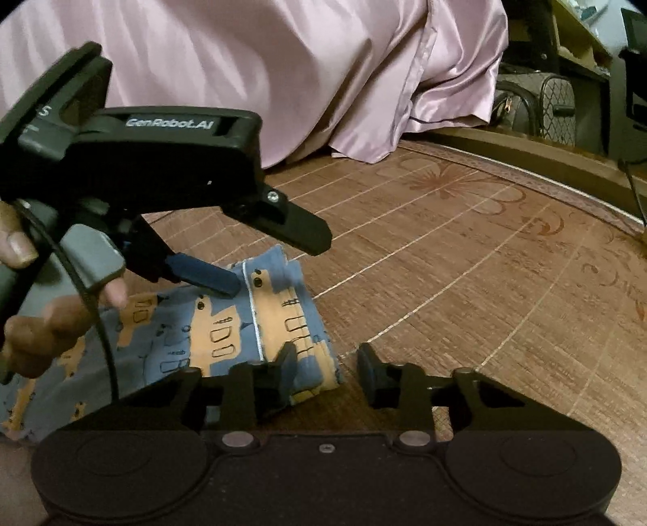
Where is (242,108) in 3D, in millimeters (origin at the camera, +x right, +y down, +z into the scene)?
(-138, -263, 403)

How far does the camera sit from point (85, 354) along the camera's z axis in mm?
203

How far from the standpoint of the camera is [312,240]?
0.141 metres

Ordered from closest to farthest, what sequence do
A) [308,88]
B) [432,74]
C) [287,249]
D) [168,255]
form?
[168,255], [287,249], [308,88], [432,74]

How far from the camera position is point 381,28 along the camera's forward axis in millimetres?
316

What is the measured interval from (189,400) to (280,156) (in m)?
0.436

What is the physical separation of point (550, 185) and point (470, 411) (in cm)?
37.0

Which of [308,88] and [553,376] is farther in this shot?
[308,88]

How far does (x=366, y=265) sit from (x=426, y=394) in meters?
0.168

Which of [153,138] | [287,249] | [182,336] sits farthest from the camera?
[287,249]

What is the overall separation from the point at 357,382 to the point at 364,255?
4.65 inches

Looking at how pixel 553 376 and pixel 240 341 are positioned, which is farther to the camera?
pixel 240 341

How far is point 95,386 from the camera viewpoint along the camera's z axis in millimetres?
172

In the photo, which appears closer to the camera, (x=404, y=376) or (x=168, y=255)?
(x=404, y=376)

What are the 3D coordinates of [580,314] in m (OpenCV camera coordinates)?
(0.172, 0.026, 0.152)

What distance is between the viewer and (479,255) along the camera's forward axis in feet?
0.719

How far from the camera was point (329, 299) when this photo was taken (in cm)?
21.3

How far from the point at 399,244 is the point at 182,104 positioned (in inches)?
16.17

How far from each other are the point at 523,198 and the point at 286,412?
318mm

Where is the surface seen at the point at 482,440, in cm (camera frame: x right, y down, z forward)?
(3.2, 3.4, 5.0)

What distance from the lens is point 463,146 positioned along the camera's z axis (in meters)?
0.405

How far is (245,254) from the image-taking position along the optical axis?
286mm

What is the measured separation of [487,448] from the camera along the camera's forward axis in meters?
0.047
